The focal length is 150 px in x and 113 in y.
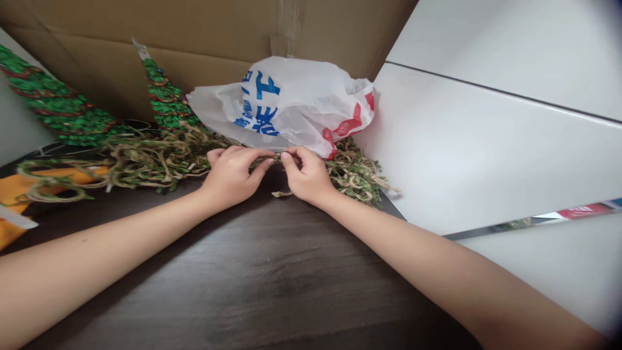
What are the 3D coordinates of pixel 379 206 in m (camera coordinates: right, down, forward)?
(0.138, 0.074, 0.288)

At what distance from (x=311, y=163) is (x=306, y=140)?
9.4 cm

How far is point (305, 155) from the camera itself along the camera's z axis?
0.777ft

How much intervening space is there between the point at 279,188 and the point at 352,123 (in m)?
0.20

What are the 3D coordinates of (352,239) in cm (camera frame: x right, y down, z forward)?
(7.1, 12.6, 23.4)

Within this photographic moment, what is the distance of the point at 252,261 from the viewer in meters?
0.19

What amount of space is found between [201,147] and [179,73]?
1.054 ft

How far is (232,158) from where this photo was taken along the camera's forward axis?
20.2 centimetres

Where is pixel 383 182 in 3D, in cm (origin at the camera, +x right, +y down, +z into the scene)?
(13.3, 1.4, 26.3)

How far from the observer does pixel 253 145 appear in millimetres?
293

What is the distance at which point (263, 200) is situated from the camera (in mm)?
261

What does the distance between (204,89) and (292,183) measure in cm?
21.7

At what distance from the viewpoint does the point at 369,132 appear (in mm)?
336

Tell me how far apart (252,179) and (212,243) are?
12.0cm

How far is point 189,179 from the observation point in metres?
0.27

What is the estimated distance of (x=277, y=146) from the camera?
0.31 m

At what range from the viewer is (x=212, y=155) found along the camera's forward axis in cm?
23.6
